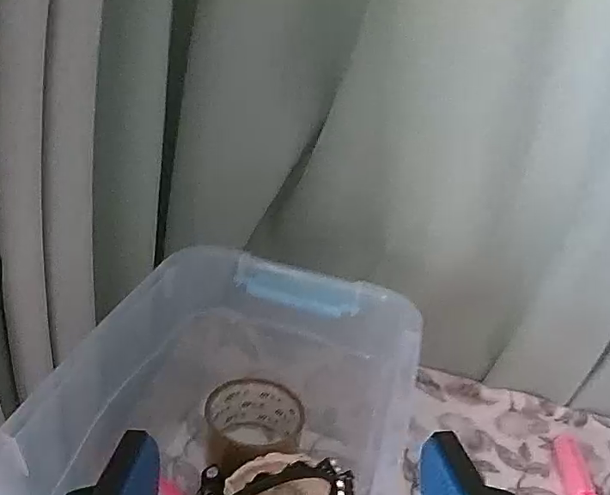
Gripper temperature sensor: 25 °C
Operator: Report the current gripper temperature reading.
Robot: The gripper temperature is 25 °C.
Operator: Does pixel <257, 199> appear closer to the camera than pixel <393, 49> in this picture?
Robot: nope
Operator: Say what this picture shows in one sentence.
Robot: A clear plastic bin holding a roll of brown tape and a few other items sits on a floral-patterned surface in front of a pale curtain.
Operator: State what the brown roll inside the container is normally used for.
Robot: Sealing boxes and packages
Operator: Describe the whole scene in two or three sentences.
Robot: A translucent plastic container with a light blue latch stands on a surface covered in a floral pattern, with a brown tape roll and a black-edged item inside. A pink object lies on the surface to the right, and pale grey-green curtains hang behind. Blue and black gripper fingers are visible along the bottom edge.
